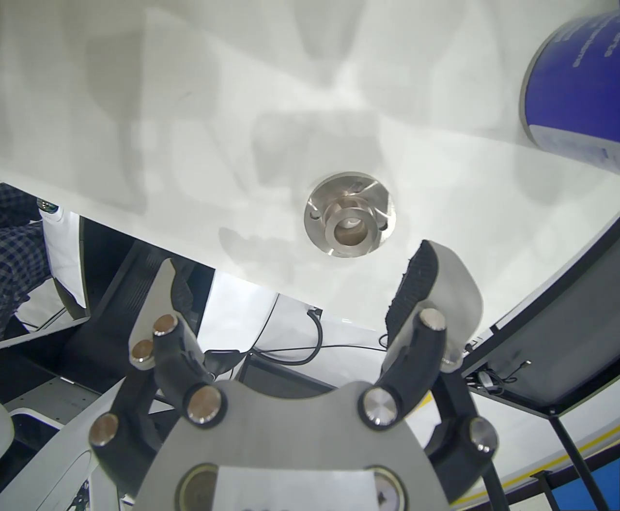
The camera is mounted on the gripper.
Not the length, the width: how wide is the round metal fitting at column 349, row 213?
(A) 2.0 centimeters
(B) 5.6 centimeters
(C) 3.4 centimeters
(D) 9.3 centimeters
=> B
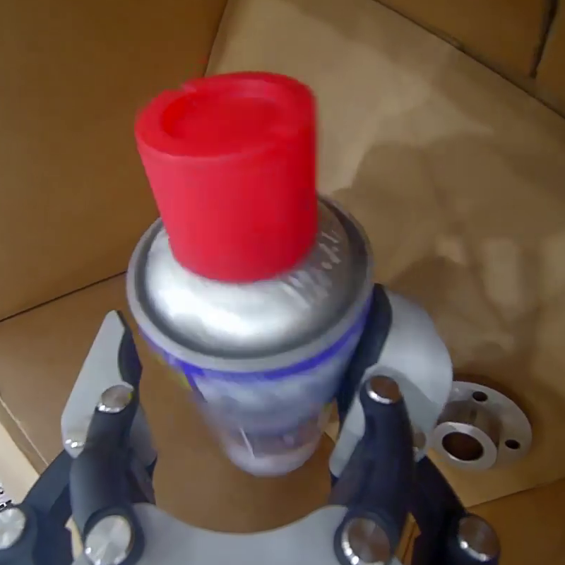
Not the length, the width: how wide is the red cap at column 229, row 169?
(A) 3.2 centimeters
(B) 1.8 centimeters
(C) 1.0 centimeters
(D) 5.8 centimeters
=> A
